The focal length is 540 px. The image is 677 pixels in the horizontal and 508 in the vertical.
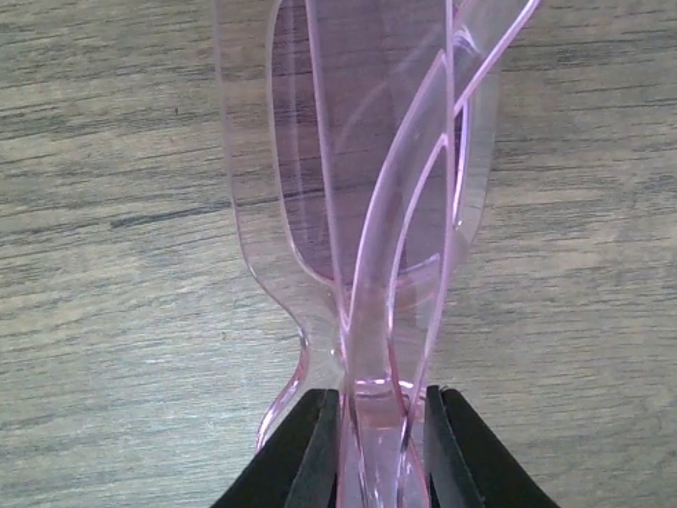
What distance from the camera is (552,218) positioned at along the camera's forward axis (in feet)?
0.462

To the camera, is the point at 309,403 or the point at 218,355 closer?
the point at 309,403

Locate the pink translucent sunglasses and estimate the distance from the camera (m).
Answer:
(361, 142), 0.137 m

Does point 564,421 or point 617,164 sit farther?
point 564,421

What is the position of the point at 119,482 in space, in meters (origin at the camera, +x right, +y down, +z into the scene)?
(-0.066, 0.069, 0.170)

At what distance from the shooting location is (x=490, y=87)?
0.430ft

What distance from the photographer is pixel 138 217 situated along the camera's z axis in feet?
0.473

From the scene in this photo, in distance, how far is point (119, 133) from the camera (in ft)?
0.450

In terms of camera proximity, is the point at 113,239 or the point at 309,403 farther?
the point at 113,239

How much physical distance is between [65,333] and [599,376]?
0.153 m

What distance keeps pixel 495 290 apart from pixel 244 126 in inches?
3.16

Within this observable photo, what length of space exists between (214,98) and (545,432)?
0.135 meters

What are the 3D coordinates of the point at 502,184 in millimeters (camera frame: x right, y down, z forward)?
(43, -18, 138)

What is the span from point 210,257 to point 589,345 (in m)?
0.110

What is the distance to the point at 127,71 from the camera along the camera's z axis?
0.435 feet

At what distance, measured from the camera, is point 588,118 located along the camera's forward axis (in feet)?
0.433

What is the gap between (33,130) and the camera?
0.452 feet

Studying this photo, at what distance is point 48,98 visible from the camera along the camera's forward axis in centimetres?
13.5
